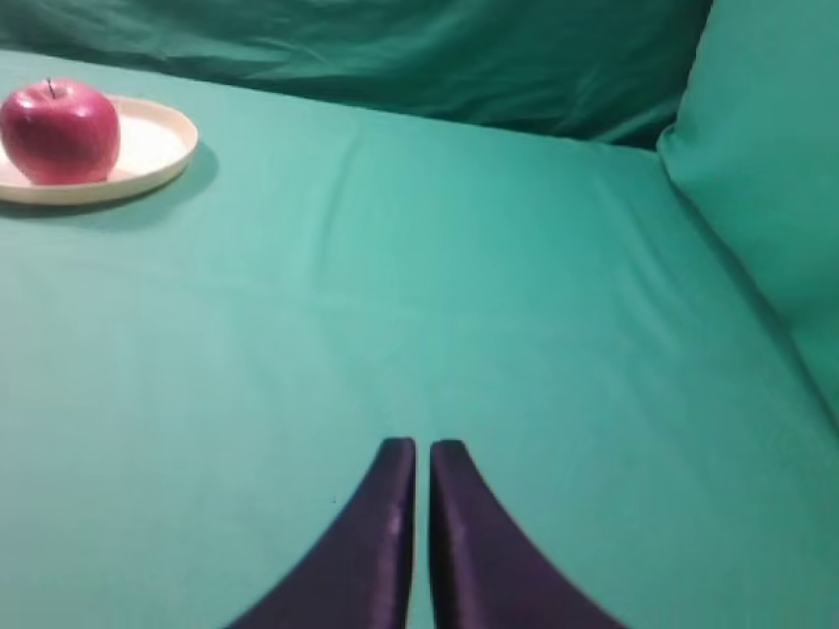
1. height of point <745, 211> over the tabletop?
approx. 43 millimeters
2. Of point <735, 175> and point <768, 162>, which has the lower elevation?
point <735, 175>
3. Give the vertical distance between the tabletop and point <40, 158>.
approx. 38 millimeters
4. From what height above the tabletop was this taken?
approx. 255 millimeters
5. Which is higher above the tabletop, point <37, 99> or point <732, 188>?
point <37, 99>
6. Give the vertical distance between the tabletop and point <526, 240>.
approx. 0 millimeters
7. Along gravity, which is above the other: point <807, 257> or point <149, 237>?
point <807, 257>
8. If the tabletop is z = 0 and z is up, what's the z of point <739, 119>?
approx. 88 millimeters
